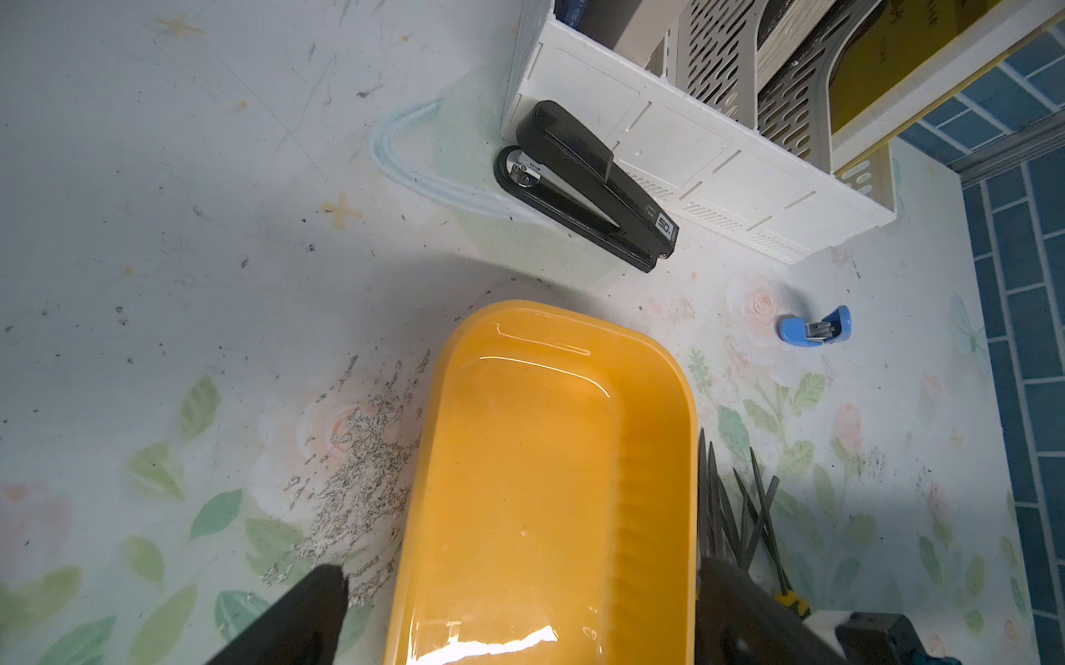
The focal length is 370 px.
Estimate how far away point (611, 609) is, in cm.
25.4
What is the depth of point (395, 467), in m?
0.229
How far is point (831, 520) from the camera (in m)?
0.355
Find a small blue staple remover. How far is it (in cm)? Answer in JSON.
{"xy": [800, 333], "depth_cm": 36.5}
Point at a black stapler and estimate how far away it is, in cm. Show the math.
Pixel: (597, 201)
Edge pixels: (516, 134), (664, 257)
Size in the image = √((664 - 516)² + (257 - 134)²) = 192 px
Physical size ≈ 14.7 cm
Distance = focal length × physical size / size in the image = 370 × 14.7 / 192 = 28.3 cm
